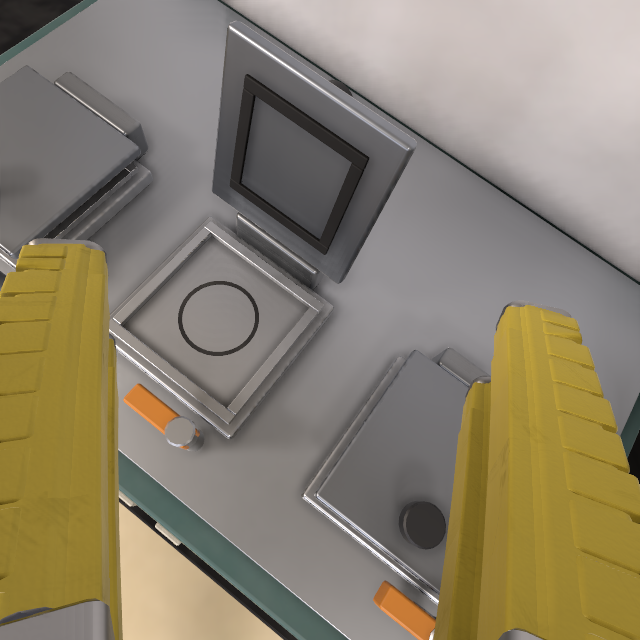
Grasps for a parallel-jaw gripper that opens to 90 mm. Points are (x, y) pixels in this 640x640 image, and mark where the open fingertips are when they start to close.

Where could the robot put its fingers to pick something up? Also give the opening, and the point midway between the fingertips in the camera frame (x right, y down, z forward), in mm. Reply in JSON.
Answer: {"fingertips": [[146, 444], [191, 398]], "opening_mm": 39, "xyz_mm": [-99, 66, 303]}

